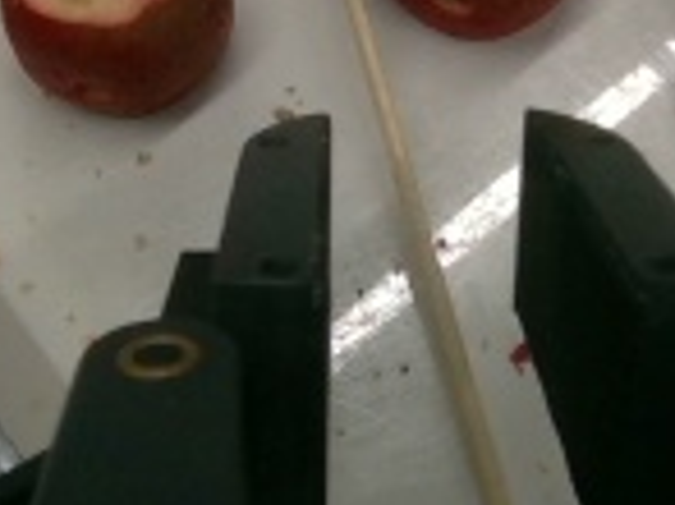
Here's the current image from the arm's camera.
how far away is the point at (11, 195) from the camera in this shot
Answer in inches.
5 in
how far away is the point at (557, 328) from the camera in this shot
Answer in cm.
8 cm
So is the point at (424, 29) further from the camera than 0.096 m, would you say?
yes
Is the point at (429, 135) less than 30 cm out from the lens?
yes
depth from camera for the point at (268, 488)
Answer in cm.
7 cm
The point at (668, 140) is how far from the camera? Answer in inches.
5 in
